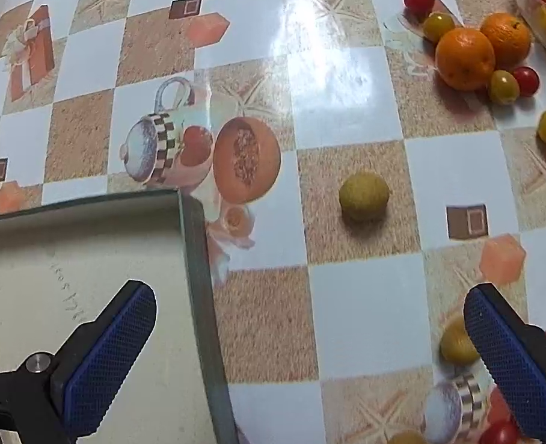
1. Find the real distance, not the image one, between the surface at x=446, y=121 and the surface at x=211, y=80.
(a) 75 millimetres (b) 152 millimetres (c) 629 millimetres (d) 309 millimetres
b
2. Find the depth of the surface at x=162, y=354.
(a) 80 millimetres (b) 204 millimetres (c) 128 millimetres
b
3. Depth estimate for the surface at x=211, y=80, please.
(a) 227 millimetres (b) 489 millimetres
a
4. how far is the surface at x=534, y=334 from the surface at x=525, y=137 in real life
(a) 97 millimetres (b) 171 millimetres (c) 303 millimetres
b
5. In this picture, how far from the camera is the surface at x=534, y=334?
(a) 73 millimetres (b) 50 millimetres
a
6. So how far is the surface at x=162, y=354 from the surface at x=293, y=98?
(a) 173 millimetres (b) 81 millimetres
a
